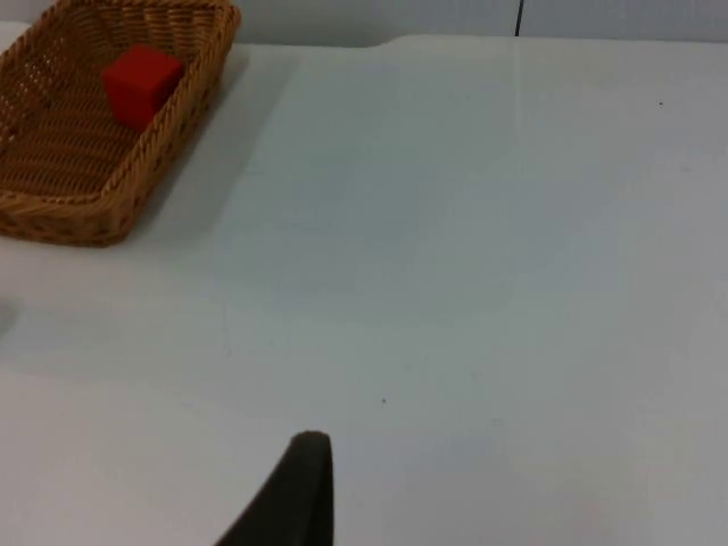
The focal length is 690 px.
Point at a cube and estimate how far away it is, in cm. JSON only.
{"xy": [140, 83], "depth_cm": 58.5}
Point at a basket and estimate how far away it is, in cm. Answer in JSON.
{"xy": [57, 217], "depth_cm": 49.9}
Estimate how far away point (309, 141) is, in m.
0.620
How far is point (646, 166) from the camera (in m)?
0.583
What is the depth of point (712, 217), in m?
0.542
